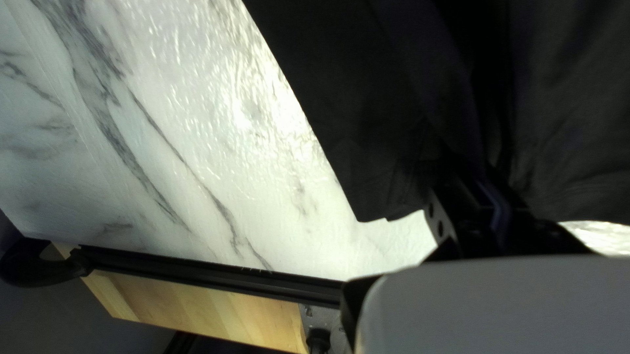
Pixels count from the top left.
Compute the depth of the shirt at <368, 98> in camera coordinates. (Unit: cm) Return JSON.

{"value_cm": 17.9}

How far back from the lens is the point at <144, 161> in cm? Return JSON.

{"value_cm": 26.5}

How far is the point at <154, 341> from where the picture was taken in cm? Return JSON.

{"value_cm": 62.3}

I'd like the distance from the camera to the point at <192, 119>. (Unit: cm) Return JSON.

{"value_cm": 22.9}

